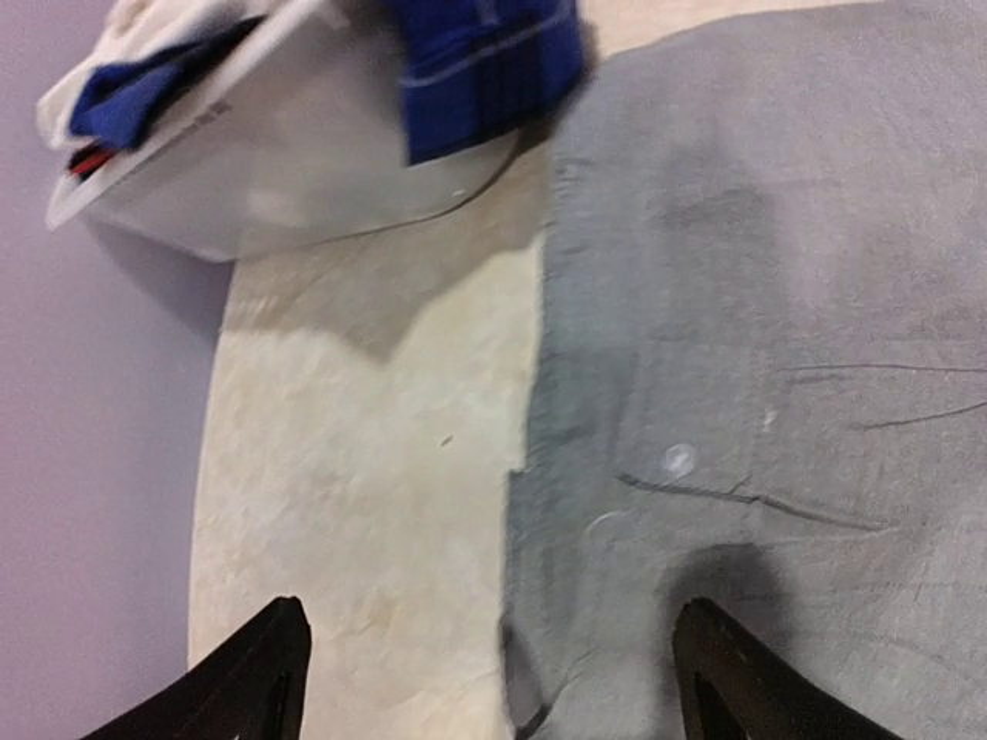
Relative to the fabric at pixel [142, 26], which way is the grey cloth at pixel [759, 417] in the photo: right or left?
Right.
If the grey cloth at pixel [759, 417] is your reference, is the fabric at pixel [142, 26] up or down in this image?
Up.
